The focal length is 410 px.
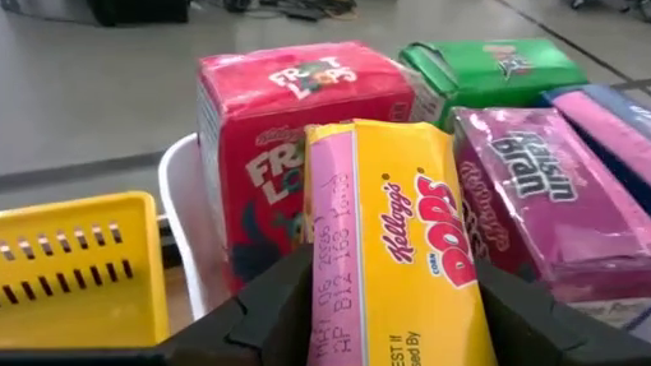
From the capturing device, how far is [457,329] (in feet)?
0.230

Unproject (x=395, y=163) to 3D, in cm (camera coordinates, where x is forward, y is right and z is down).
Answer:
(9.4, 1.6, -0.4)

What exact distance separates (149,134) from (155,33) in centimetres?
87.0

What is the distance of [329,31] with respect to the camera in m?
2.491

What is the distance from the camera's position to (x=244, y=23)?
7.960ft

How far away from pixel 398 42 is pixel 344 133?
255.9 centimetres

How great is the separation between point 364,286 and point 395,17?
292.9cm

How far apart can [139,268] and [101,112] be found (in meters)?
1.712

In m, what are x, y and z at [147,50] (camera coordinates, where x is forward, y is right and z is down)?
(2.082, -0.874, -0.653)

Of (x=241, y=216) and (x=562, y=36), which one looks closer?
(x=241, y=216)

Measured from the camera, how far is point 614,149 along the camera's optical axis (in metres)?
0.128

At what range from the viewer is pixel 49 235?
18.7cm

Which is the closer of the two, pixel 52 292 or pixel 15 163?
pixel 52 292

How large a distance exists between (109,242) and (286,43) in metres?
2.254

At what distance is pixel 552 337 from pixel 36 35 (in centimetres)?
258.2

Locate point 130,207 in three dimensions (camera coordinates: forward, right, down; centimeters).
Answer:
(19.3, -8.9, 1.1)

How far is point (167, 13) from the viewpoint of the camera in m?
2.290

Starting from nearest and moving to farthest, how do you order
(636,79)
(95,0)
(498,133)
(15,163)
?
(498,133), (15,163), (95,0), (636,79)

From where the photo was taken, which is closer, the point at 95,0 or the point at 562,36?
the point at 95,0

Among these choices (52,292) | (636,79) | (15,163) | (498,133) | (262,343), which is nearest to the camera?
(262,343)

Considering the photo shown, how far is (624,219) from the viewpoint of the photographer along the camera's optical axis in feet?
0.332

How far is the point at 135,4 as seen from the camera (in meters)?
2.200

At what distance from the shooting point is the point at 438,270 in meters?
0.077
